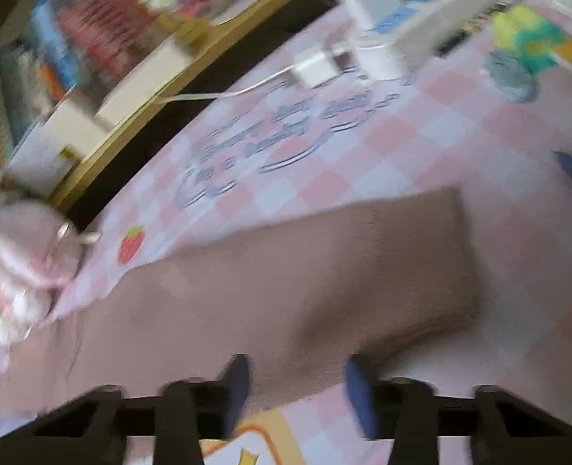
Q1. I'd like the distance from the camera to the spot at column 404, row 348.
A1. 0.154 m.

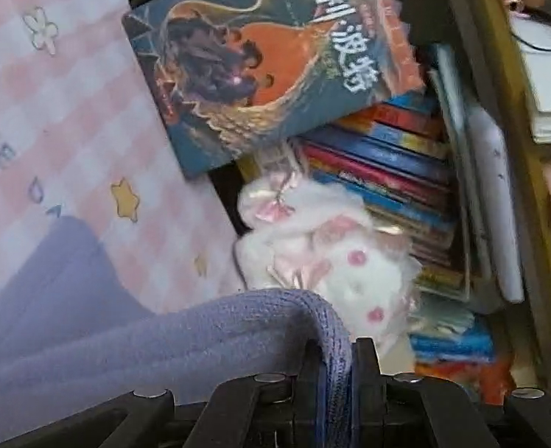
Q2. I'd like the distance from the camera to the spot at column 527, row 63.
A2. 0.479 m.

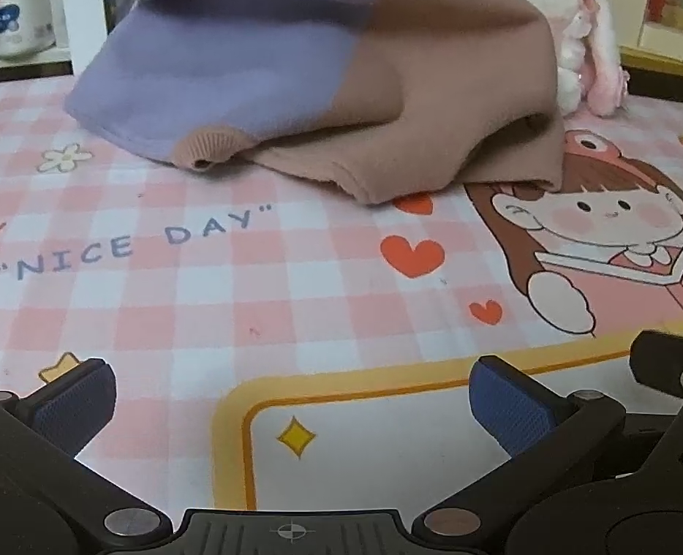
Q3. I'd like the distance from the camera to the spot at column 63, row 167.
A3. 0.316 m.

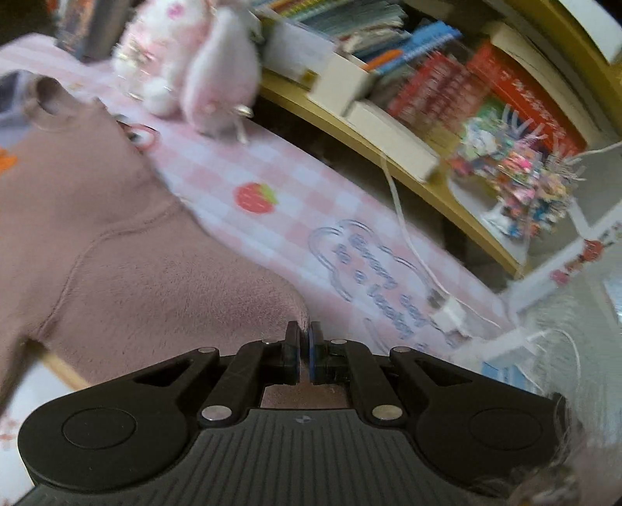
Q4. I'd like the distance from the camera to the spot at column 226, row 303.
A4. 0.152 m.

